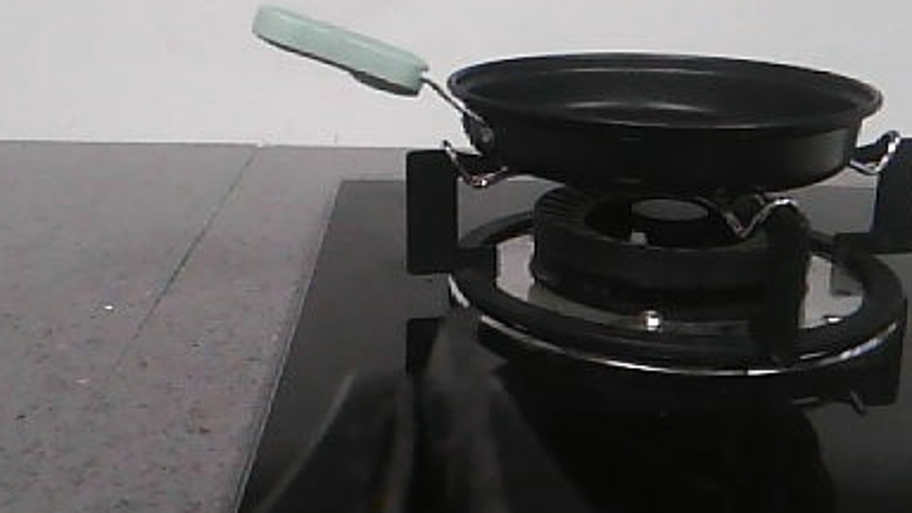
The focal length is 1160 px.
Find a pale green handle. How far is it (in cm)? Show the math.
Position in the image: (393, 70)
Endpoints: (255, 20), (423, 80)
Span in pixels = √((423 − 255)² + (80 − 20)²) = 178 px
True span ≈ 6.3 cm
Distance from the camera = focal length × true span / span in pixels = 1160 × 6.3 / 178 = 41.1 cm
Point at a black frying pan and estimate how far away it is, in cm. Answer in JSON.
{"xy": [635, 129], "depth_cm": 37.7}
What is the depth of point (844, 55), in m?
0.732
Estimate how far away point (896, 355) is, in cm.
42.6
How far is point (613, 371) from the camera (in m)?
0.396
